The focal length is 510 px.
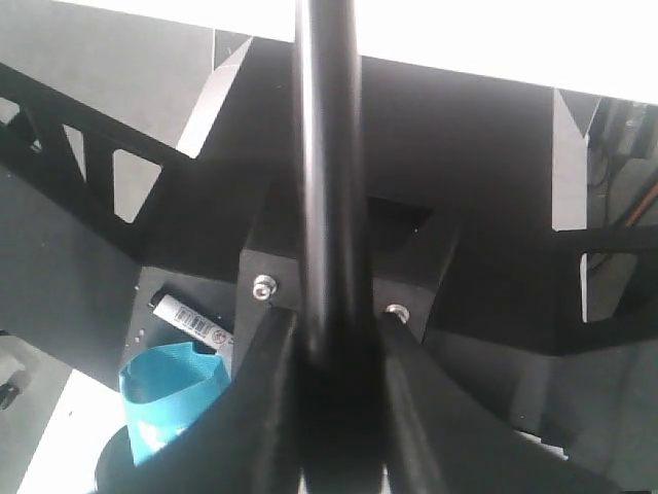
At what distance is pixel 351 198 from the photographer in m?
0.101

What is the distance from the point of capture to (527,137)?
0.453 meters

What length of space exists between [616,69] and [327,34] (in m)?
0.101

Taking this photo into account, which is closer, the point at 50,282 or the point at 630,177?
the point at 50,282

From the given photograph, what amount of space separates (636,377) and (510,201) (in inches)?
6.45

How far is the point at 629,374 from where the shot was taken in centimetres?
27.5

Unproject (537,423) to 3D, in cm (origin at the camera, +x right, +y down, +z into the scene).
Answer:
(13.3, 12.6, 32.5)

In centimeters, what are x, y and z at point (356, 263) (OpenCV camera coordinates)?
(0.6, 0.8, 10.1)

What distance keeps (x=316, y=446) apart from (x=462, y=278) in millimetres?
268

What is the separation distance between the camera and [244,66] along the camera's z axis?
0.518 meters

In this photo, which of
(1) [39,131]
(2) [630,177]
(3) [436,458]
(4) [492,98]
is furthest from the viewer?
(2) [630,177]

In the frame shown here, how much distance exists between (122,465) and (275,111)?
11.76 inches

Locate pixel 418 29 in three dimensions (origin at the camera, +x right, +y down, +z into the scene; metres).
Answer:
(0.028, -0.061, 0.158)

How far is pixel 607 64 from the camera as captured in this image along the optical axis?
0.500 feet

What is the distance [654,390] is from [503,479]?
10.40 inches

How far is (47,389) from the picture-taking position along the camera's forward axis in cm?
137.4

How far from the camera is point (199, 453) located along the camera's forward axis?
7.1cm

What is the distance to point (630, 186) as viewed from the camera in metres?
0.879

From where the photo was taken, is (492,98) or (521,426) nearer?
(521,426)

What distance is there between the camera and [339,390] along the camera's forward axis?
100 mm

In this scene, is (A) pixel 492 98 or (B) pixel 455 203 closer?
(B) pixel 455 203

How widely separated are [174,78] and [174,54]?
4.4 cm

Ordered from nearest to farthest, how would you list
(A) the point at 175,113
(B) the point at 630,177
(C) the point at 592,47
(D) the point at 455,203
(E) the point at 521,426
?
(C) the point at 592,47 → (E) the point at 521,426 → (D) the point at 455,203 → (B) the point at 630,177 → (A) the point at 175,113
